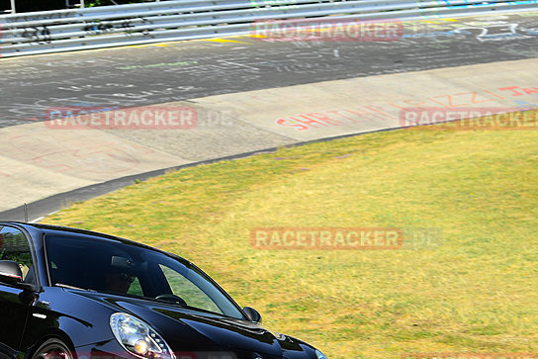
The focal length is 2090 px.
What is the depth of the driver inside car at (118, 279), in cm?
1522.7
